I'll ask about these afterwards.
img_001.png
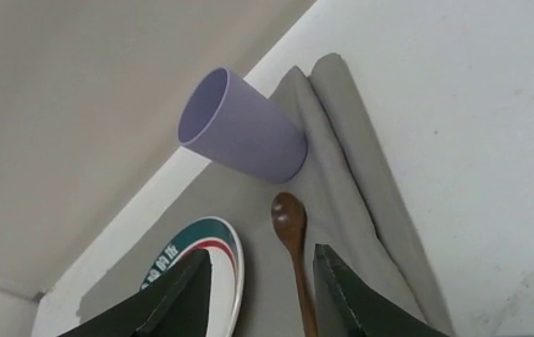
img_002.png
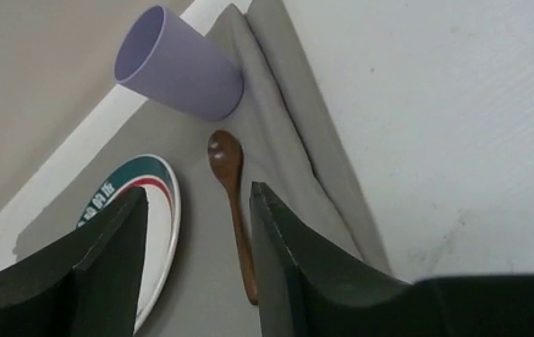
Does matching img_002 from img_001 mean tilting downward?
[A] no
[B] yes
B
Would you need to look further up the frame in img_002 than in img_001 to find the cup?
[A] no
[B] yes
B
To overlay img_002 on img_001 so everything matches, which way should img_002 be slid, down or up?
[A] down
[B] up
A
